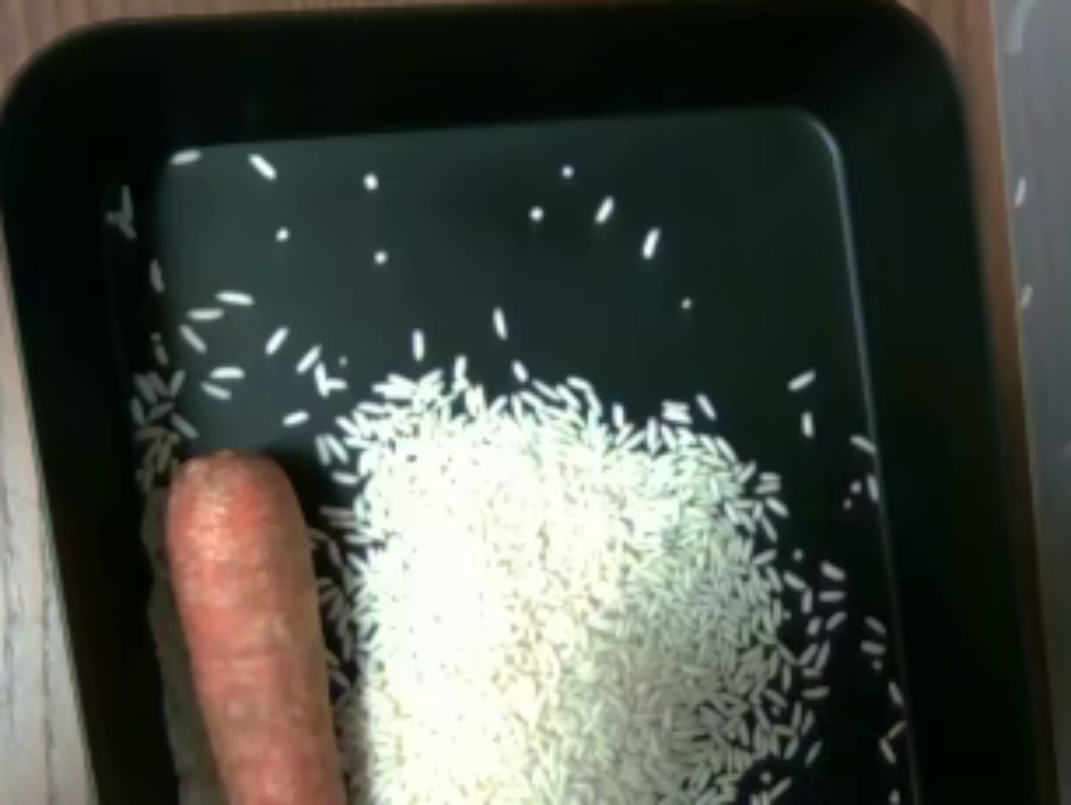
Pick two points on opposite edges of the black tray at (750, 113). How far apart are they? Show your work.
True span ~ 18.9 cm
Edge pixels: (76, 650), (1009, 549)
Span in pixels = sqrt((1009 - 76)**2 + (650 - 549)**2) = 938 px
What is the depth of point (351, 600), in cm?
24.8
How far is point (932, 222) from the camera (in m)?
0.248
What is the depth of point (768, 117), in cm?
26.6
